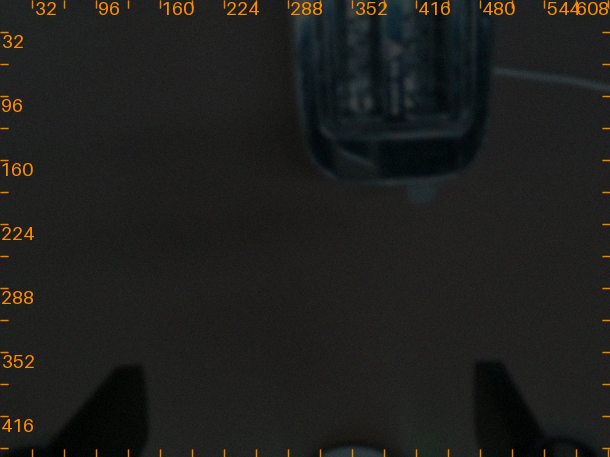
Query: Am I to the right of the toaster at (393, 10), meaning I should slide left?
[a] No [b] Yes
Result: a
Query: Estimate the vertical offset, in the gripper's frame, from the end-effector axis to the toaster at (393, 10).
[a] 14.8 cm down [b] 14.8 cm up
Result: b
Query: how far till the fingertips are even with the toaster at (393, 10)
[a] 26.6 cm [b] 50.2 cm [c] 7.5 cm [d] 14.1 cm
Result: a
